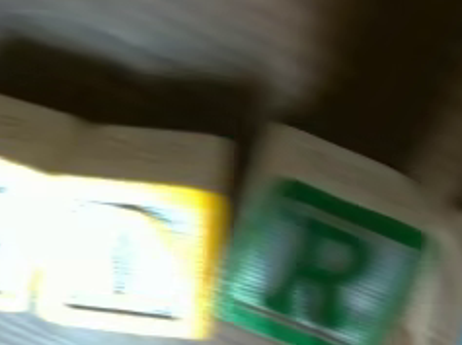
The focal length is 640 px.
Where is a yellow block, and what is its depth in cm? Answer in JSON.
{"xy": [127, 281], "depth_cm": 10.9}
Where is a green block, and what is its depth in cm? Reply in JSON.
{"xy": [322, 264], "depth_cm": 10.8}
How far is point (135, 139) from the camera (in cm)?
12.2
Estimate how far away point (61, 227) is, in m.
0.10
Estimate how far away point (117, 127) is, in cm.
12.8
